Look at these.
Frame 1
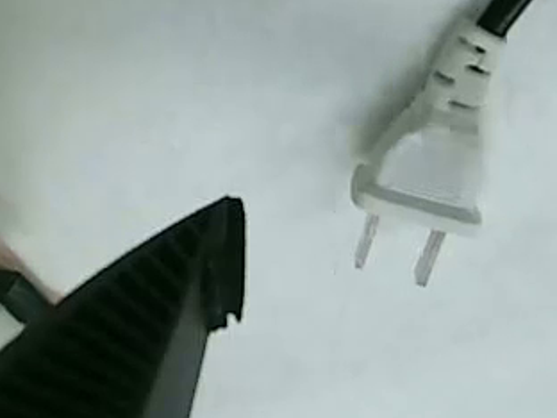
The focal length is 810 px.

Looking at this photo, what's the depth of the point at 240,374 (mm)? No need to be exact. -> 209 mm
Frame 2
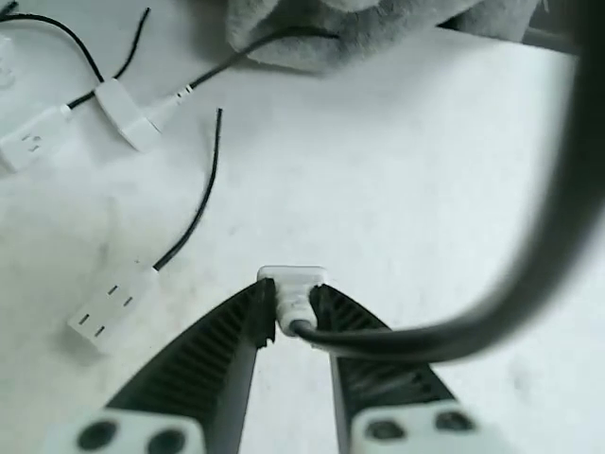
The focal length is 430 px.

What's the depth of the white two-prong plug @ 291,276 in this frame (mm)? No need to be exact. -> 137 mm
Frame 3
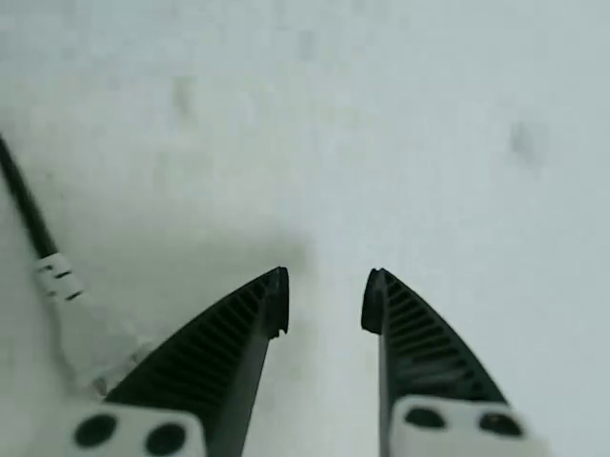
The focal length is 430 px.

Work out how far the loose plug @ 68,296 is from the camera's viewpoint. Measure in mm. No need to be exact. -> 143 mm
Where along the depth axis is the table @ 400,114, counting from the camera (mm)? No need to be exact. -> 175 mm
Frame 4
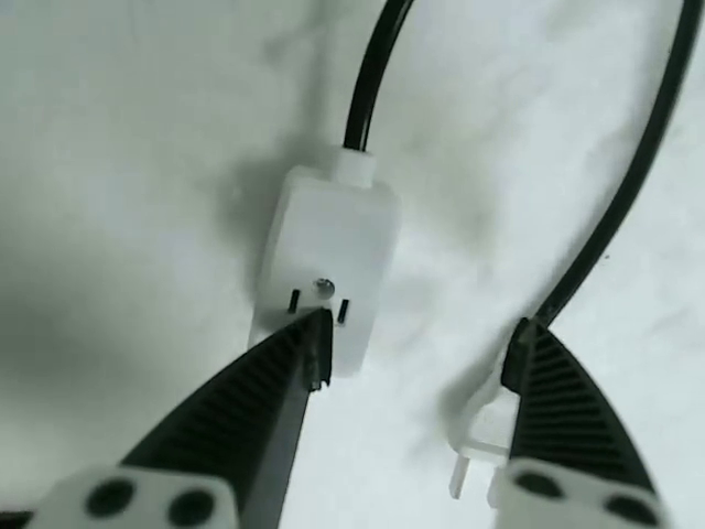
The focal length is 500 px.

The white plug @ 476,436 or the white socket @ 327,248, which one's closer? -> the white socket
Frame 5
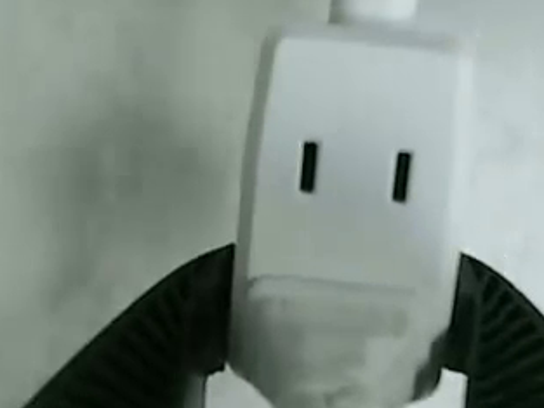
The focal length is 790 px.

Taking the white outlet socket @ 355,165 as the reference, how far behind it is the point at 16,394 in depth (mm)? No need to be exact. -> 59 mm
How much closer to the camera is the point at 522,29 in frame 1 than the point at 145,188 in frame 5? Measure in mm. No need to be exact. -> 29 mm
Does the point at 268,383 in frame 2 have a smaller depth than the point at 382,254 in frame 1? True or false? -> false
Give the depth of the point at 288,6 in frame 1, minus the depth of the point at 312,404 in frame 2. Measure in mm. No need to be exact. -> -117 mm
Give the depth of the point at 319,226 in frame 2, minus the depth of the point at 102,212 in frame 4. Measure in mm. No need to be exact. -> 175 mm
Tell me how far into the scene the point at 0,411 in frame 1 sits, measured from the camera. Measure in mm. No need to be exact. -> 90 mm
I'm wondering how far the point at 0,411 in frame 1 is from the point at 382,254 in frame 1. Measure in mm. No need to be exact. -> 103 mm
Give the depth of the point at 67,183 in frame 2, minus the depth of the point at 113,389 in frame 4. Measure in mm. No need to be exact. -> 150 mm
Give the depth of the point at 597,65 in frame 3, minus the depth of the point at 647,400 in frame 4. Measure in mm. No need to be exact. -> 41 mm
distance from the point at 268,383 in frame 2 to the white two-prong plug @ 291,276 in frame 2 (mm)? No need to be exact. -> 153 mm
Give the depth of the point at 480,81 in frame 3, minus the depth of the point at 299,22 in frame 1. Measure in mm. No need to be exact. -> 36 mm
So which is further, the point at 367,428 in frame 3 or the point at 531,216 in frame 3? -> the point at 531,216 in frame 3
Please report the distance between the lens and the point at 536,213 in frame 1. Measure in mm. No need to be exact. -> 164 mm
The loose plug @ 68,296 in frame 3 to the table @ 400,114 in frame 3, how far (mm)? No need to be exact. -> 139 mm
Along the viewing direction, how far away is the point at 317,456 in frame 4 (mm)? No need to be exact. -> 162 mm
